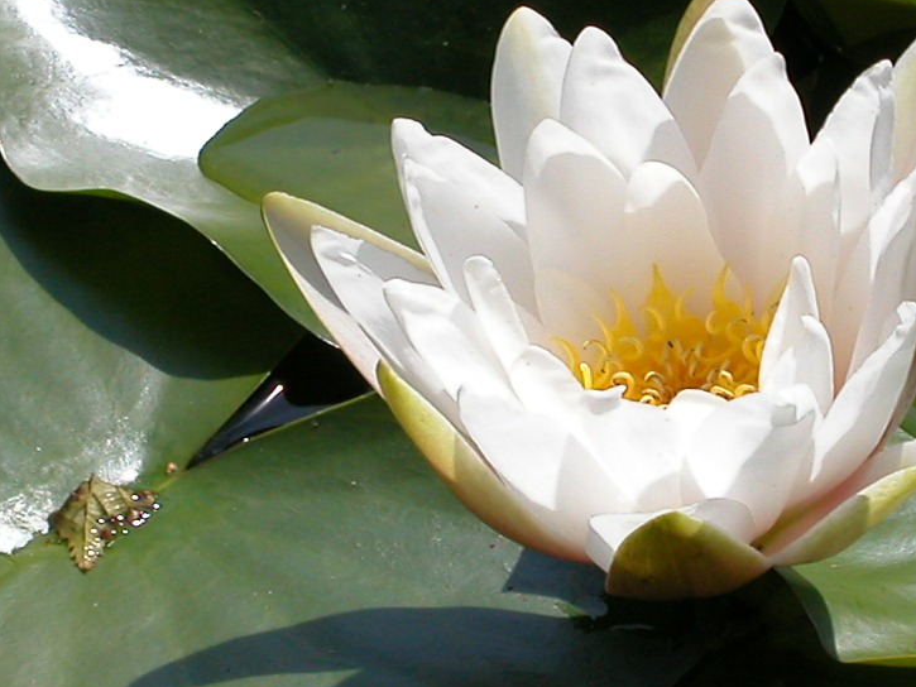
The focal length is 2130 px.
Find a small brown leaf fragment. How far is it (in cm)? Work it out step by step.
Location: (99, 518)
Opposite edges: (60, 539), (150, 490)
Size in the image = sqrt((150 - 60)^2 + (539 - 490)^2) = 102 px
Actual size ≈ 2.0 cm
Depth = focal length * actual size / size in the image = 2130 * 2.0 / 102 = 41.8 cm
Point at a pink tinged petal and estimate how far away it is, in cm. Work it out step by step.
Location: (756, 173)
Opposite edges: (749, 287), (772, 54)
Size in the image = sqrt((772 - 749)^2 + (287 - 54)^2) = 234 px
Actual size ≈ 4.0 cm
Depth = focal length * actual size / size in the image = 2130 * 4.0 / 234 = 36.4 cm
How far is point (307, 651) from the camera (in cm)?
39.6
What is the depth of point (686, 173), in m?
0.375
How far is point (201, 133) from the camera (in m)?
0.453
